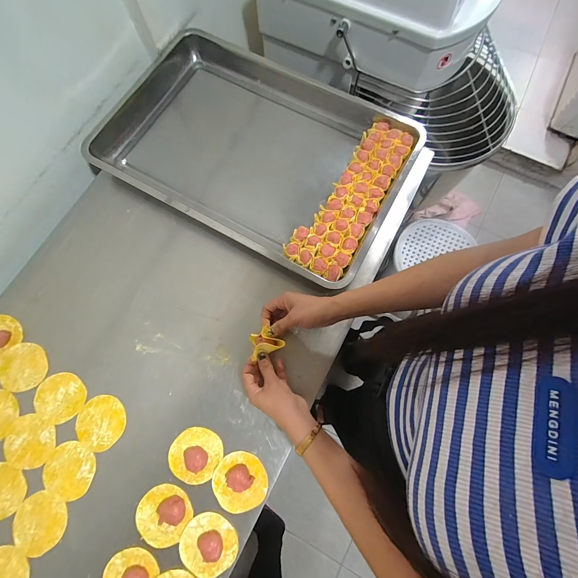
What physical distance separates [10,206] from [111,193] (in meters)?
0.176

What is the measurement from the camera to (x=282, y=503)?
1107 mm

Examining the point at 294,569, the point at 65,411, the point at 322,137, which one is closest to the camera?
the point at 65,411

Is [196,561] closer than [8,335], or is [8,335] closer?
[196,561]

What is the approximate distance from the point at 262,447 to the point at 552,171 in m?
1.740

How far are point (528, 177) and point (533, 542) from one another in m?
1.785

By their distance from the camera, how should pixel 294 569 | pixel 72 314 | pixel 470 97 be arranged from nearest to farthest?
pixel 72 314
pixel 470 97
pixel 294 569

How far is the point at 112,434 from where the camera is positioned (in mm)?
471

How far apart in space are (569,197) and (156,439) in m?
0.614

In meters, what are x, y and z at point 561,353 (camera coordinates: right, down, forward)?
(0.148, 0.035, 0.155)

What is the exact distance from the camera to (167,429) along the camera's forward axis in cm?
47.6

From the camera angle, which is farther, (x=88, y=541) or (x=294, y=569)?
(x=294, y=569)

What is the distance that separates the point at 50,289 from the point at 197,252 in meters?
0.292

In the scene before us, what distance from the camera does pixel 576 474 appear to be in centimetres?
13.2

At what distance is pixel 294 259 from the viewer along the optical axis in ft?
1.688

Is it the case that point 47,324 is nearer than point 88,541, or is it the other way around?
point 88,541

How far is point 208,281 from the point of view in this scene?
542mm

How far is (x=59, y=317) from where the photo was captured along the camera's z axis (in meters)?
0.530

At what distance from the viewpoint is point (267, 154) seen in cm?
63.1

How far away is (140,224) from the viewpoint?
57.2 cm

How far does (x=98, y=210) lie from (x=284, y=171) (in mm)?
397

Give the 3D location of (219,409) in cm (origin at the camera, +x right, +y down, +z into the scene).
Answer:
(-11.7, 20.3, 47.9)

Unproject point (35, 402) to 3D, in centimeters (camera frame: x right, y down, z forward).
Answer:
(-43.0, 19.2, 48.2)
